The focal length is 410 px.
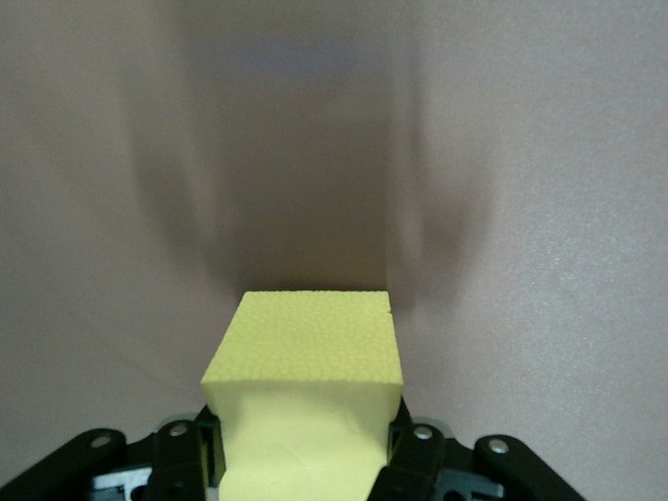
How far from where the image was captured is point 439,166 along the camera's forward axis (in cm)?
14.6

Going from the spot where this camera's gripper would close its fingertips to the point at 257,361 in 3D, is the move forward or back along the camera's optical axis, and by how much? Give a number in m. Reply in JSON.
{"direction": "back", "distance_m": 0.040}

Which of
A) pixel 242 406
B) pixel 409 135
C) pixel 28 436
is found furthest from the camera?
pixel 28 436

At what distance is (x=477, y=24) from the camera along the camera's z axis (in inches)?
5.01

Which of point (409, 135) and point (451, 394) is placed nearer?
point (409, 135)

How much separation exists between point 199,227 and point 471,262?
11.8cm

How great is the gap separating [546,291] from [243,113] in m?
0.135

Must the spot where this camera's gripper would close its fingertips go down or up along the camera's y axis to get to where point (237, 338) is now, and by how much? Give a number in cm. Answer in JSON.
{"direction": "up", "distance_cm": 3.4}

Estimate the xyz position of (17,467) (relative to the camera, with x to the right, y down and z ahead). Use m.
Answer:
(-0.243, 0.161, 0.306)

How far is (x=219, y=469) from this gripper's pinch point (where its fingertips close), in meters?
0.046

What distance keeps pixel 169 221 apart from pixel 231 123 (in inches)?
2.24

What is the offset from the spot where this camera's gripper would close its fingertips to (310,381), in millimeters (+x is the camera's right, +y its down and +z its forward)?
(3, -26, -48)

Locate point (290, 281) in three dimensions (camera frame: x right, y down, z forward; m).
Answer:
(-0.021, 0.012, 0.179)

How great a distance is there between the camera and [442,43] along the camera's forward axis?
132mm

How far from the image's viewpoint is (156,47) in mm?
159

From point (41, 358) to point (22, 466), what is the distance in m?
0.120

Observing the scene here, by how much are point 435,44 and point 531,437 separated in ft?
0.538

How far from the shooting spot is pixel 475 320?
6.42 inches

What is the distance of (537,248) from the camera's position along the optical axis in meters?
0.147

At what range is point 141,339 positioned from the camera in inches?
8.66

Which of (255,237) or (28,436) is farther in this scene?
(28,436)

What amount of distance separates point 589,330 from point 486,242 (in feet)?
0.169

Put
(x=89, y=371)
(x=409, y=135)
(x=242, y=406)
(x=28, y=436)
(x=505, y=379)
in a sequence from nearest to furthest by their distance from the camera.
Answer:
(x=242, y=406) < (x=409, y=135) < (x=505, y=379) < (x=89, y=371) < (x=28, y=436)

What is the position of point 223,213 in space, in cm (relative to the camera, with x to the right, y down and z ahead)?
(-5.0, -1.8, 17.7)

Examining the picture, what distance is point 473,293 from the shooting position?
159 mm

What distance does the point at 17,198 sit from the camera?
0.208 m

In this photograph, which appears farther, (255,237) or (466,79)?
(255,237)
